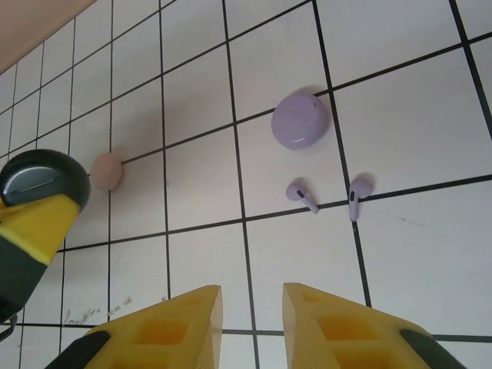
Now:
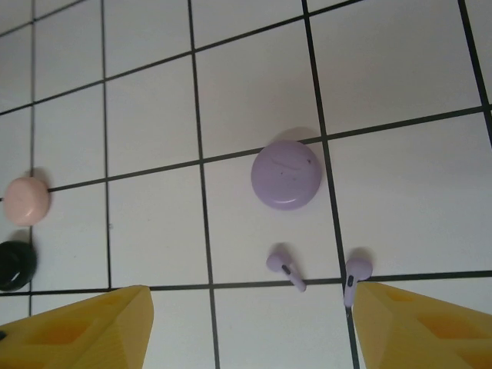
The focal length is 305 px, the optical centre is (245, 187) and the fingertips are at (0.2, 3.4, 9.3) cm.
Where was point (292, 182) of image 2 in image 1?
[302, 123]
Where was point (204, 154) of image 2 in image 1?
[236, 117]
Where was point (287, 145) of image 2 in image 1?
[299, 96]
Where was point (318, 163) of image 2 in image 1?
[324, 107]
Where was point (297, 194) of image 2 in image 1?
[307, 133]
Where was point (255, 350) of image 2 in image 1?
[280, 266]
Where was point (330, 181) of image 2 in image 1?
[336, 122]
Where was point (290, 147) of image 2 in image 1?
[301, 97]
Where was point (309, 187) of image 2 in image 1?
[316, 126]
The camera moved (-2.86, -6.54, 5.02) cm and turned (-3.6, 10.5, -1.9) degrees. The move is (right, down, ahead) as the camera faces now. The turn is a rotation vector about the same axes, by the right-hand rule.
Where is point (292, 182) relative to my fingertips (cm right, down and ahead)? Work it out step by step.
Match in image 1: (302, 123)
Lens distortion: small
Without the rotation = (302, 123) rotated by (3.6, -10.5, 1.9) degrees = (248, 105)
Shift in y = 105 - 182 = -77 px
Pixels from centre = 105 - 187 = -82 px
Depth = (focal length * move down - pixels from centre * move ahead) / shift = (305 * (-6.54) - (-82) * 5.02) / (-77) = (-1994.7 - (-411.64)) / (-77) = -1583.06 / (-77) = 20.6 cm
Right of the camera = (x - centre x) * depth / focal length = (292 - 245) * 20.6 / 305 = 3.2 cm
Down from the camera = (y - centre y) * depth / focal length = (182 - 187) * 20.6 / 305 = -0.3 cm
Offset = (right, down, depth) - fingertips = (3.2, -0.3, 20.6) - (0.2, 3.4, 9.3) = (3.0, -3.7, 11.3) cm
Is that point where the fingertips would close? no
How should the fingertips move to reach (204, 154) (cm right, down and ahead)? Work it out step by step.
Match in image 1: (236, 117)
Lens distortion: small
Without the rotation = (236, 117) rotated by (3.6, -10.5, 1.9) degrees = (181, 93)
Shift in y = 93 - 154 = -61 px
Pixels from centre = 93 - 187 = -94 px
Depth = (focal length * move down - pixels from centre * move ahead) / shift = (305 * (-6.54) - (-94) * 5.02) / (-61) = (-1994.7 - (-471.88)) / (-61) = -1522.82 / (-61) = 25.0 cm
Right of the camera = (x - centre x) * depth / focal length = (204 - 245) * 25.0 / 305 = -3.4 cm
Down from the camera = (y - centre y) * depth / focal length = (154 - 187) * 25.0 / 305 = -2.7 cm
Offset = (right, down, depth) - fingertips = (-3.4, -2.7, 25.0) - (0.2, 3.4, 9.3) = (-3.6, -6.1, 15.7) cm
Is that point where the fingertips would close? no
